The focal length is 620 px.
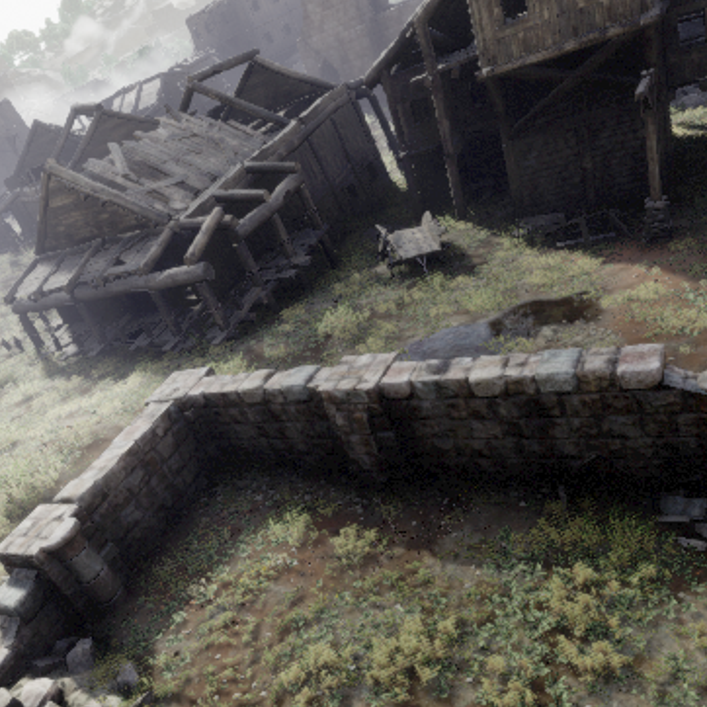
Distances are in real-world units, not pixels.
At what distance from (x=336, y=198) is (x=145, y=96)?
33860 mm

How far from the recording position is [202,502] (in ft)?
46.1

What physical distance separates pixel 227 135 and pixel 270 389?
1863 centimetres

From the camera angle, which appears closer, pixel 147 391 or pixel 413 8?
pixel 147 391

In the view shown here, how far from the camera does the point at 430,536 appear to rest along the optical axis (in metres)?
11.2

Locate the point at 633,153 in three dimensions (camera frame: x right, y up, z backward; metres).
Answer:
(9.68, 6.74, -23.06)

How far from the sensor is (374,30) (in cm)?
5150

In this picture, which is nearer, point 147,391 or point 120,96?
point 147,391

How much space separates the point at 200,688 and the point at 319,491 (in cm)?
496

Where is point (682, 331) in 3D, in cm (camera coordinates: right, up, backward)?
(780, 44, -1523)

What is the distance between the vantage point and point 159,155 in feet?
86.9

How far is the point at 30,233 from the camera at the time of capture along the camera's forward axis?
4767 centimetres

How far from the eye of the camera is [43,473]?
51.4 feet

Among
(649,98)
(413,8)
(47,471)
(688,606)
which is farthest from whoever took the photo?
(413,8)

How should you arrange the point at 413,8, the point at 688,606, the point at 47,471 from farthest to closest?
the point at 413,8 > the point at 47,471 > the point at 688,606

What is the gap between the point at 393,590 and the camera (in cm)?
1024

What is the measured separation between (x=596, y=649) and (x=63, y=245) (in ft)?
84.9

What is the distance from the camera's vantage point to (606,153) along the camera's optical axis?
23.3 metres

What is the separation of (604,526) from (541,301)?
9566 mm

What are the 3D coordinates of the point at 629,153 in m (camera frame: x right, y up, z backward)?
(9.56, 6.75, -23.09)

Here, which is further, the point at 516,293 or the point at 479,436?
the point at 516,293

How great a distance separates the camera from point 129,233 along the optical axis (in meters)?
24.6

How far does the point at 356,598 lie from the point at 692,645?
505cm
